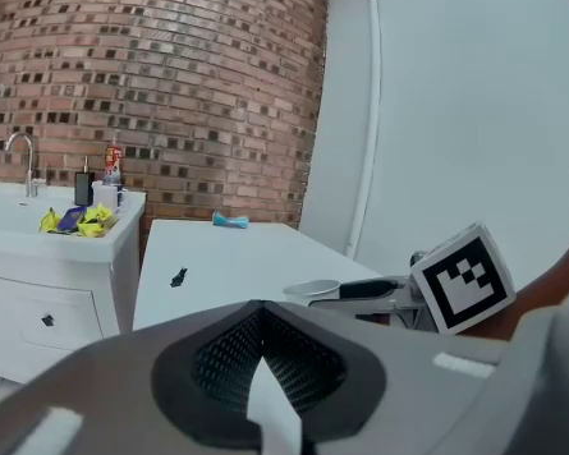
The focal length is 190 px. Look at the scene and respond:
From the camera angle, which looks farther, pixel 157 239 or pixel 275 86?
pixel 275 86

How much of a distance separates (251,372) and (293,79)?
1168mm

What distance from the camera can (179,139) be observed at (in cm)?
69.6

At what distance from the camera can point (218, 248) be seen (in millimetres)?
521

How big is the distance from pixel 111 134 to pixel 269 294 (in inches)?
33.33

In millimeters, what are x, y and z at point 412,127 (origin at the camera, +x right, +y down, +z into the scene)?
(488, -358, 605)

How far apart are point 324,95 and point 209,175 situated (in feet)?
2.61

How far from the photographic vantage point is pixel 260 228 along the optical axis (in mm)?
797

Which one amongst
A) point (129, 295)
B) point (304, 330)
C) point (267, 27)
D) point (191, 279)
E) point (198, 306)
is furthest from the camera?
point (267, 27)

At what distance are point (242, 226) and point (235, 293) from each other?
0.41 metres

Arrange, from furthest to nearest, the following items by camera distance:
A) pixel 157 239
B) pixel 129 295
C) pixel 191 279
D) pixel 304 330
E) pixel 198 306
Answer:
pixel 129 295 > pixel 157 239 > pixel 191 279 > pixel 198 306 > pixel 304 330

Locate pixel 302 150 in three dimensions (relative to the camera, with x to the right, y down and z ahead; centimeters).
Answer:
(10.7, -43.0, 102.7)

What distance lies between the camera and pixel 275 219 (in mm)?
1075

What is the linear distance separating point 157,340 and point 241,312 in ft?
0.15

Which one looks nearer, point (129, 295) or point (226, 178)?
point (129, 295)

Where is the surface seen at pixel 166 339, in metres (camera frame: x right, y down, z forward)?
(-0.046, 0.047, 0.065)

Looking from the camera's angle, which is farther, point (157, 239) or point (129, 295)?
point (129, 295)

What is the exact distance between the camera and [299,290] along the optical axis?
0.845 ft

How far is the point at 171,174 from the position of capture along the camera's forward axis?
2.381ft

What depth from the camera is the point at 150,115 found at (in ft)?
1.96

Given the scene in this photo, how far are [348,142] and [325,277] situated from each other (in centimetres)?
67.7

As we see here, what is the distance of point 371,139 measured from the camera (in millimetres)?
725

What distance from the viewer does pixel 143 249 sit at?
0.76 meters
